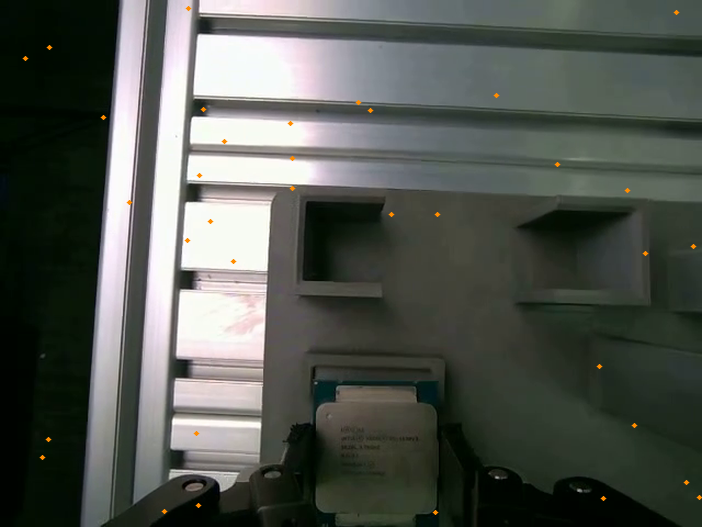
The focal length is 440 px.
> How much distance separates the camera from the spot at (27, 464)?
The camera is 99.3 centimeters from the spot at (27, 464).
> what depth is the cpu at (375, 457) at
The depth is 14.7 centimeters.
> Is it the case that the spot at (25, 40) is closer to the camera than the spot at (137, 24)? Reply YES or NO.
NO
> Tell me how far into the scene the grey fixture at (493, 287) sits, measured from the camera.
Maybe 18.7 centimeters.
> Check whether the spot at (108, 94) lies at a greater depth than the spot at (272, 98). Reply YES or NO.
YES
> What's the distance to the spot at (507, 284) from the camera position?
Looks like 18.7 centimeters.
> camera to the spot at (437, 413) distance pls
It's 15.0 centimeters away.
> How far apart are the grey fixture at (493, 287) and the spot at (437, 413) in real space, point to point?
About 6.4 centimeters apart.
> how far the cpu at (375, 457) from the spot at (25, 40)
Roughly 133.0 centimeters in a straight line.
